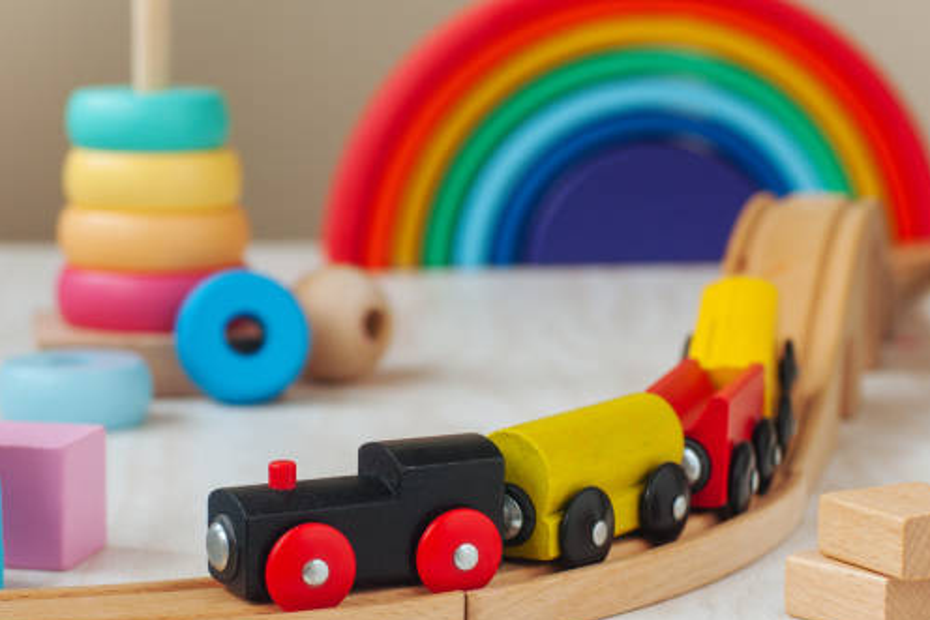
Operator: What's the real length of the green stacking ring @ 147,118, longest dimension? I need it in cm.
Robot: 6.9cm
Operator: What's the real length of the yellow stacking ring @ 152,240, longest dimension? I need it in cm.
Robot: 8.1cm
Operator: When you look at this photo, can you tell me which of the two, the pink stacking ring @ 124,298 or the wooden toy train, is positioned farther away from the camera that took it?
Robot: The pink stacking ring
